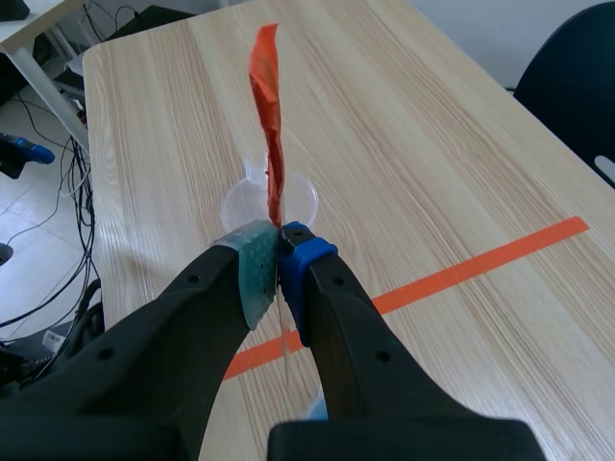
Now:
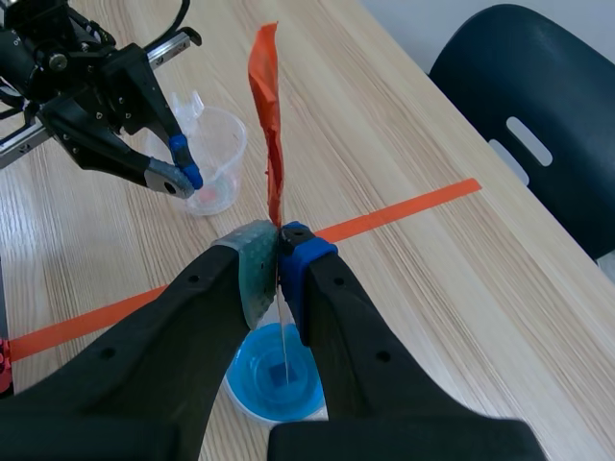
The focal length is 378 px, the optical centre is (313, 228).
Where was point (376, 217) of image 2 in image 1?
[460, 270]
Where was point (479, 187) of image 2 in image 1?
[586, 227]
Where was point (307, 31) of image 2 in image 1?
[378, 64]
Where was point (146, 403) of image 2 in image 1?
on the gripper
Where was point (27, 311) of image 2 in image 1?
hidden
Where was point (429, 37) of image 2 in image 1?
[514, 41]
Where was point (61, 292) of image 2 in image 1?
hidden
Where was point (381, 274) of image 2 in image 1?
[470, 336]
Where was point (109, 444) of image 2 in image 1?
on the gripper
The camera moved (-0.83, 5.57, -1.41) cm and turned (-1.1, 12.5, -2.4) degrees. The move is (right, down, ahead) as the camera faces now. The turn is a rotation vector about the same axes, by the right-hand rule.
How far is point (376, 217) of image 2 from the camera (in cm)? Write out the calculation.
In image 1: (460, 270)
Lens distortion: small
Without the rotation = (460, 270) rotated by (1.1, -12.5, 2.4) degrees = (369, 265)
Parallax in y = 265 − 217 = 48 px
Pixels from centre = 265 − 228 = 37 px
Depth = (focal length × move down − pixels from centre × move ahead) / parallax = (378 × 5.57 − 37 × (-1.41)) / 48 = (2105.46 − (-52.17)) / 48 = 2157.63 / 48 = 45.0 cm
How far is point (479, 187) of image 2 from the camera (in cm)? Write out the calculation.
In image 1: (586, 227)
Lens distortion: small
Without the rotation = (586, 227) rotated by (1.1, -12.5, 2.4) degrees = (476, 229)
Parallax in y = 229 − 187 = 42 px
Pixels from centre = 229 − 228 = 1 px
Depth = (focal length × move down − pixels from centre × move ahead) / parallax = (378 × 5.57 − 1 × (-1.41)) / 42 = (2105.46 − (-1.41)) / 42 = 2106.87 / 42 = 50.2 cm
